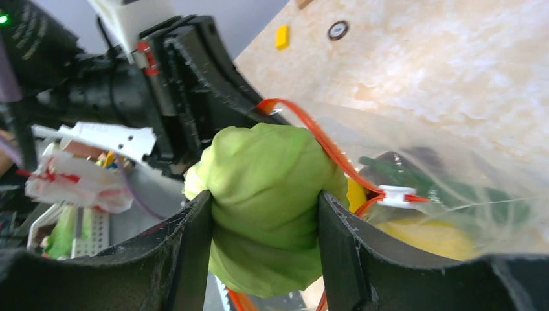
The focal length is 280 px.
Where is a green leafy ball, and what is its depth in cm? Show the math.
Position in the image: (259, 162)
Opposite edges: (246, 127), (299, 290)
Size in pixels = √((299 - 246)² + (290 - 127)²) = 171 px
Actual size ≈ 8.8 cm
Depth = focal length · actual size / size in pixels = 280 · 8.8 / 171 = 14.4 cm
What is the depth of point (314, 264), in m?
0.14
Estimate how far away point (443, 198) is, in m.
0.32
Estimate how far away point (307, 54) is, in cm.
52.7
